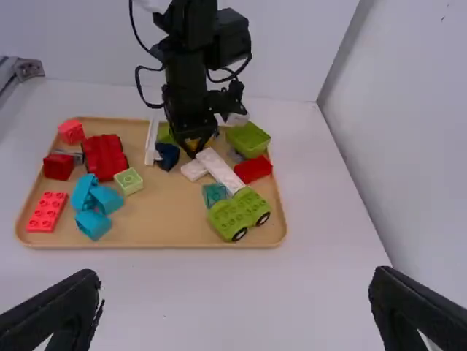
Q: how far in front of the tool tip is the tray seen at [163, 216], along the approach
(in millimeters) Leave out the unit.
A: 296
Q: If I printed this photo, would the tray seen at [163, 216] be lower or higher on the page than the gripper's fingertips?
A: higher
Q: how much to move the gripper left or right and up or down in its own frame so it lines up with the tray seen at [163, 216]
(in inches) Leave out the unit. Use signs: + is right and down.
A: [-4.3, 6.6]
